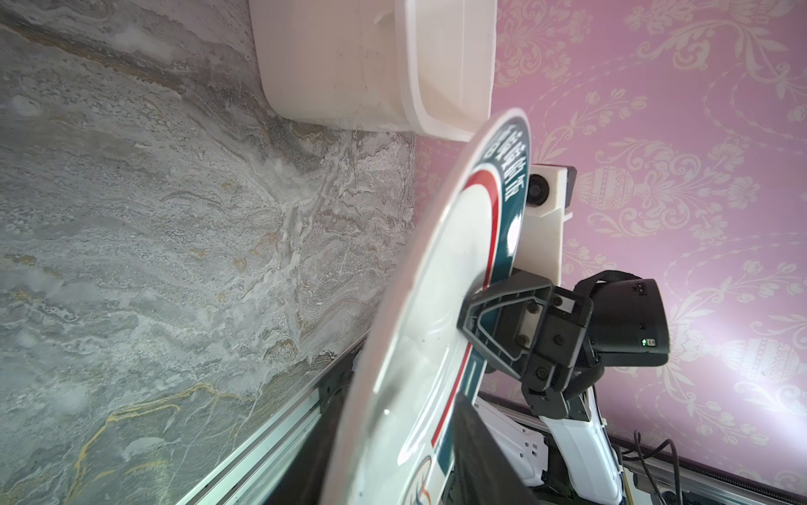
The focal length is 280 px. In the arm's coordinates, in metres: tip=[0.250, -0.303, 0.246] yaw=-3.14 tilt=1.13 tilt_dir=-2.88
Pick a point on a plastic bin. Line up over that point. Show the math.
Plastic bin: pixel (376, 65)
Going straight down, the gripper lands at: (83, 292)
Offset right in the picture ≈ 0.139 m
Offset up in the picture ≈ 0.149 m
Picture right, in the arm's axes = (cos(yaw), sin(yaw)) = (cos(-3.14), sin(-3.14)) = (-1.000, -0.002)
Picture up, in the arm's axes = (-sin(yaw), cos(yaw)) = (0.002, -1.000)
Move = offset right × picture right + offset up × picture up = 0.139 × (-1.000, -0.002) + 0.149 × (0.002, -1.000) = (-0.139, -0.149) m
New position = tip + move = (0.250, -0.303) + (-0.139, -0.149) = (0.111, -0.452) m
Length of the move = √((-0.139)² + (-0.149)²) = 0.204 m
Lined up before moving (within 0.02 m)? 0.204 ≥ 0.02, so no
